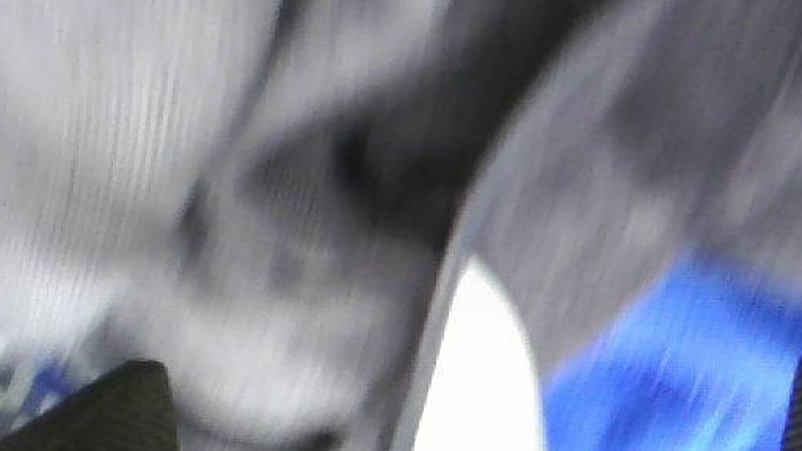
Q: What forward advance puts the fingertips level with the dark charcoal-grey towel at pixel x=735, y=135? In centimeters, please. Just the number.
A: 4.0
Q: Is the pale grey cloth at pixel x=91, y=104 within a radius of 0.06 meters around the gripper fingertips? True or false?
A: false
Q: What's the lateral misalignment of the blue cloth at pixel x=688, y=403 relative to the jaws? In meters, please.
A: right by 0.044
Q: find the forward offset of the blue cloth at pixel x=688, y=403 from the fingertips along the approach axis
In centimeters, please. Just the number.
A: 3.5
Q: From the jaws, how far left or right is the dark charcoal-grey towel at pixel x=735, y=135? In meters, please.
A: right by 0.049
